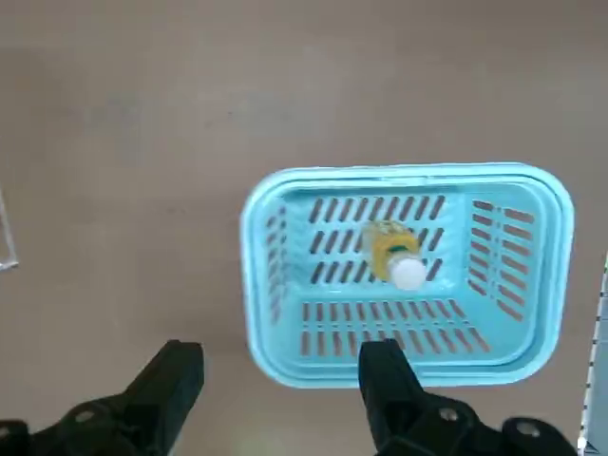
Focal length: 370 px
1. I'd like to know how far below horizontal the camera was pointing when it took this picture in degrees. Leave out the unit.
78
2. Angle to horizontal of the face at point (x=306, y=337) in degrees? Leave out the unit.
84
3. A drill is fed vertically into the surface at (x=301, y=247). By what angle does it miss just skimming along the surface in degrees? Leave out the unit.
85
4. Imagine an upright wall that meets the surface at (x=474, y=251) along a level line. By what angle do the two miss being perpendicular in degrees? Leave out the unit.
84
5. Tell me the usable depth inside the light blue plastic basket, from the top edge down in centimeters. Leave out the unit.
18
